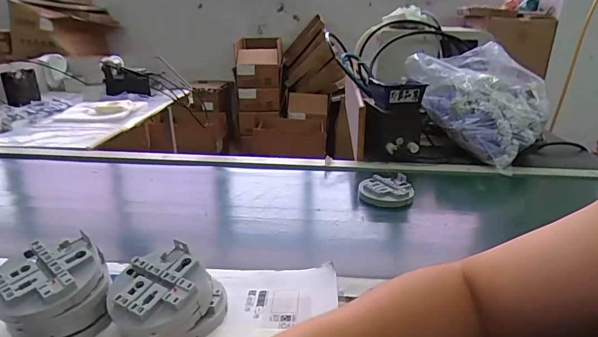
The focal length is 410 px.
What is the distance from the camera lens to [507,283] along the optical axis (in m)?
0.347

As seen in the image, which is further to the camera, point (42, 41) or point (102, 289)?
point (42, 41)

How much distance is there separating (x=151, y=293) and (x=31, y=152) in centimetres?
77.8

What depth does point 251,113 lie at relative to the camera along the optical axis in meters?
2.728

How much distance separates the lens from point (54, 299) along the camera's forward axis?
0.394m

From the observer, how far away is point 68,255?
1.440 ft

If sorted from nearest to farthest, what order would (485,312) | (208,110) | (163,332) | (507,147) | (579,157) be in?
(485,312), (163,332), (507,147), (579,157), (208,110)

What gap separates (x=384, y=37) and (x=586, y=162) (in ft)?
2.189

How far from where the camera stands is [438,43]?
4.223 ft

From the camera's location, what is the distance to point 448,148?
1.013m

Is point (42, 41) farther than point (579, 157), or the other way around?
point (42, 41)

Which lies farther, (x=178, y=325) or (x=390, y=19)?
(x=390, y=19)

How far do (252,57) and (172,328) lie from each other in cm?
233.5

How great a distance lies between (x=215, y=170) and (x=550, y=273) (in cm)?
69.9

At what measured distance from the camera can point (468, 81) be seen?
3.272 feet

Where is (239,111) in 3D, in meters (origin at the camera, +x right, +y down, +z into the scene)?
(-0.399, -0.377, 2.703)

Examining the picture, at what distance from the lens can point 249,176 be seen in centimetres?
87.2

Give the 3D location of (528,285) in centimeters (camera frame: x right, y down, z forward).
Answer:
(19.2, 9.8, 33.9)

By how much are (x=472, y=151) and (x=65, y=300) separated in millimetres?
845

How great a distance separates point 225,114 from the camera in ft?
9.081

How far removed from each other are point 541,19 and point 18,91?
102.22 inches

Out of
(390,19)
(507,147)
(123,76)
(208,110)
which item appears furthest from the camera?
(208,110)

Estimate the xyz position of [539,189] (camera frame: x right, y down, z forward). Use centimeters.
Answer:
(55.5, 4.8, 93.7)
